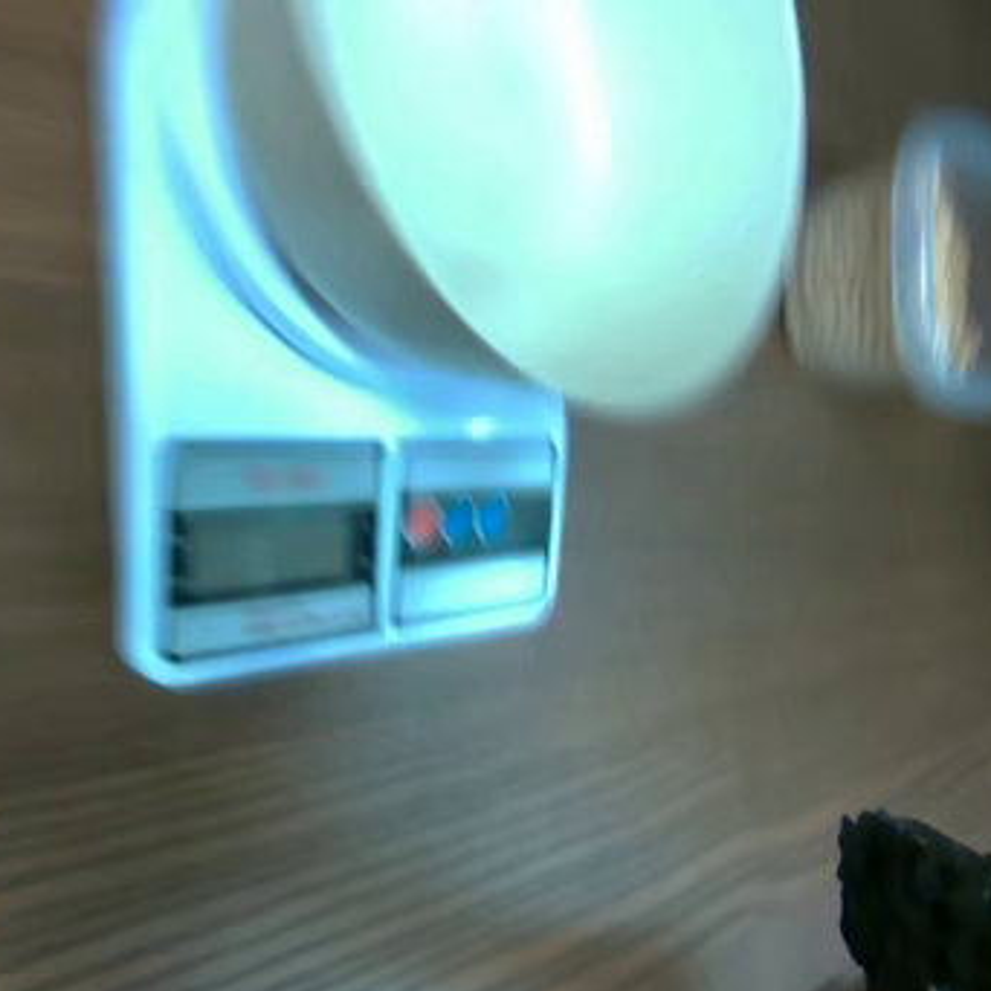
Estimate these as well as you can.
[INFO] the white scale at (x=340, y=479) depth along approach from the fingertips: 16.6 cm
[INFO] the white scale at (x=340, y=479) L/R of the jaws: left
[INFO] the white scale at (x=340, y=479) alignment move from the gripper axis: 2.4 cm to the left, 3.0 cm down
